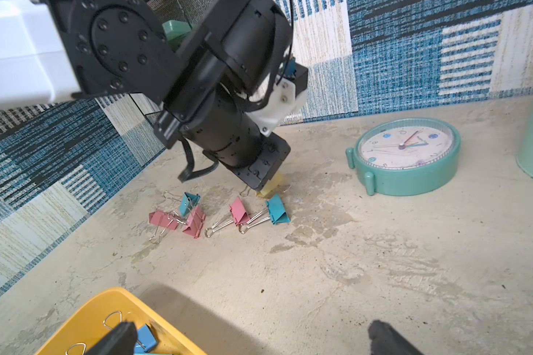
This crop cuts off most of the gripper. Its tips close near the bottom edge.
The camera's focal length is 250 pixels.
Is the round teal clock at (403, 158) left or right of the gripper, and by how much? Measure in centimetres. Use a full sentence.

Compared with the fingertips, the round teal clock at (403, 158) sits off to the side by 19.9 centimetres right.

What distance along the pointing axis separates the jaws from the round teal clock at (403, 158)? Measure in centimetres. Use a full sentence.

The fingertips would draw even with the round teal clock at (403, 158) after a forward move of 25.5 centimetres.

